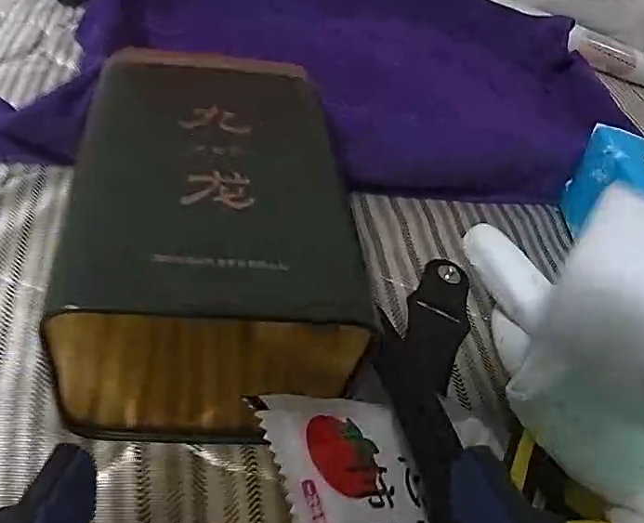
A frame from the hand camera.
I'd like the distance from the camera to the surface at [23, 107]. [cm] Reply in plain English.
The camera is separated from the surface at [23, 107] by 19.6 cm.

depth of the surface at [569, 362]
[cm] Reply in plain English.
From where the picture was taken, the surface at [569, 362] is about 13.2 cm away.

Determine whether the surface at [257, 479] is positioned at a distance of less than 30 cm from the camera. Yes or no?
Yes

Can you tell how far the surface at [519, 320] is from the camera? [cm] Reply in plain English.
The range from the camera to the surface at [519, 320] is 17.9 cm.

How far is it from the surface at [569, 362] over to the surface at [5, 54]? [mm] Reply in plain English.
The surface at [569, 362] and the surface at [5, 54] are 321 mm apart.

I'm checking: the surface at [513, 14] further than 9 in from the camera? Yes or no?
Yes

